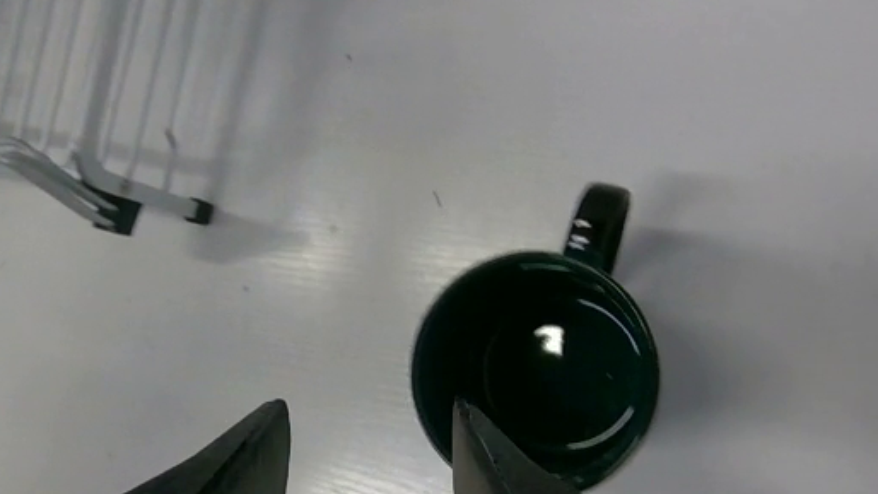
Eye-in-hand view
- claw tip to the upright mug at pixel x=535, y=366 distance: 18.4 centimetres
